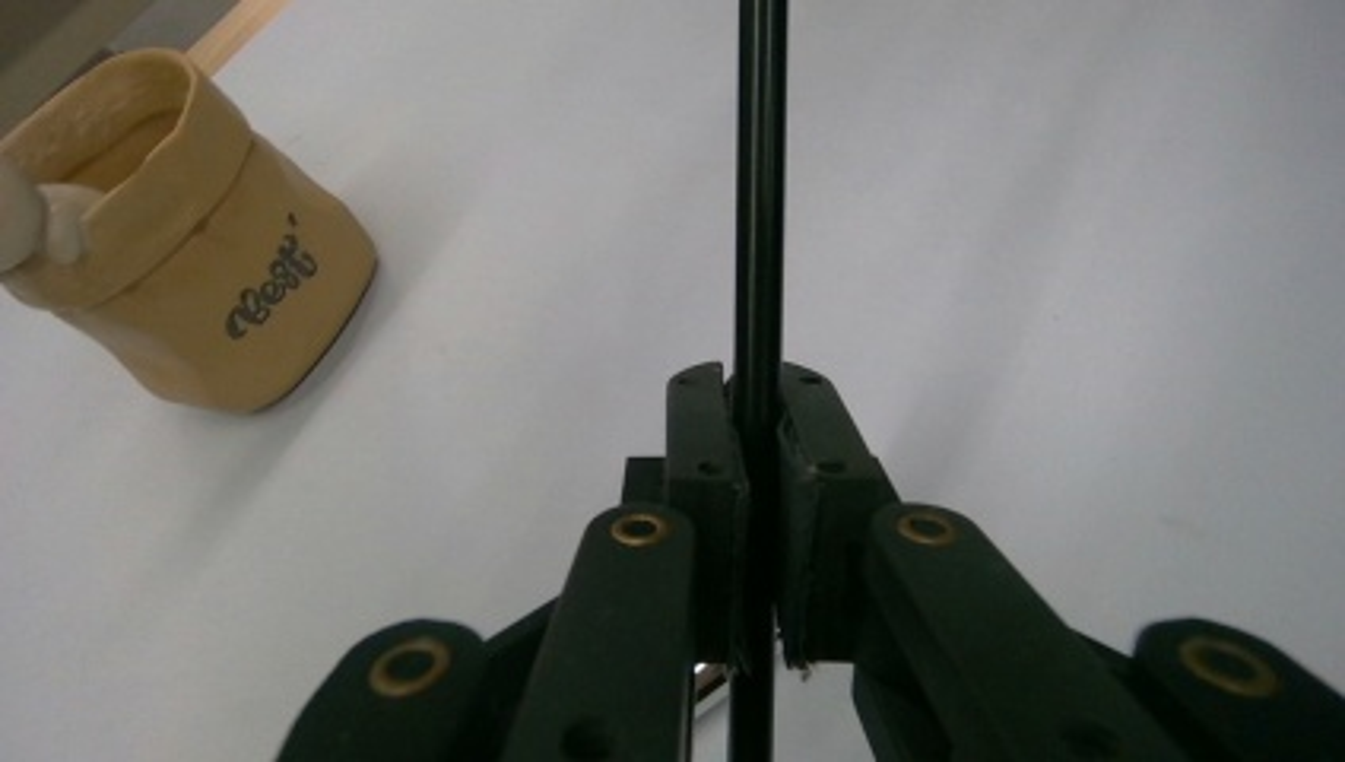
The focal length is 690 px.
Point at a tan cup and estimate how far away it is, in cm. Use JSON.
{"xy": [217, 280], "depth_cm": 18.9}
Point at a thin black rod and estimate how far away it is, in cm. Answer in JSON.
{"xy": [750, 722], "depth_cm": 9.5}
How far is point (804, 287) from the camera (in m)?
0.189
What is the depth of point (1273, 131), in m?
0.170
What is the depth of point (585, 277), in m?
0.213
